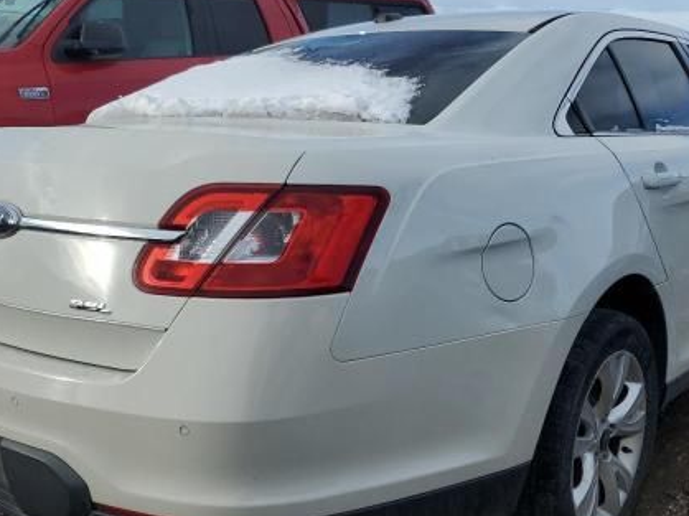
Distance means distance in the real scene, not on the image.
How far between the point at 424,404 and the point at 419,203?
42 cm

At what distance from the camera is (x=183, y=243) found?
1862mm

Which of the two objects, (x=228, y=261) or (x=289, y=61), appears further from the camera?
(x=289, y=61)

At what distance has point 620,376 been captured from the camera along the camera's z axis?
2547mm

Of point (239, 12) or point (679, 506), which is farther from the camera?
point (239, 12)

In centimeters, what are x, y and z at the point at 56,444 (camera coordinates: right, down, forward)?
(-59, 38, 195)

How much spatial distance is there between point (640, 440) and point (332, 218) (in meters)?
1.35

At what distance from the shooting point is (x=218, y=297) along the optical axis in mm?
1805

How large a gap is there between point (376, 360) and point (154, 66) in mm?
3931

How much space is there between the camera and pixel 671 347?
2.86 metres

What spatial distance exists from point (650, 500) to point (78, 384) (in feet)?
6.18

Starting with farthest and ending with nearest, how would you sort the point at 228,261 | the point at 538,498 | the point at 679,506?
the point at 679,506, the point at 538,498, the point at 228,261

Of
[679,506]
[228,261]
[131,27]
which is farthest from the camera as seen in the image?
[131,27]

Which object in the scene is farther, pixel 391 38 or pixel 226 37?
pixel 226 37

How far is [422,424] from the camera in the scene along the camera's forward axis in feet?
6.40

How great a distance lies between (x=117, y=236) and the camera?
1916mm

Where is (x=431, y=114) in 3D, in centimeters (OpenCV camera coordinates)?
(22, -37, 239)

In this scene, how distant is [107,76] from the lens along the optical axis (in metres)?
5.15

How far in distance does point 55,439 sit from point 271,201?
669 millimetres

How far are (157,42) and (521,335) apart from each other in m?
4.04

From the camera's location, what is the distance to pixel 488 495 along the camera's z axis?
209 centimetres

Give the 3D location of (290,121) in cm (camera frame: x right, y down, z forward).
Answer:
(-14, -37, 250)

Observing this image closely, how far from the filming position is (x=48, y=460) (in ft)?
6.43
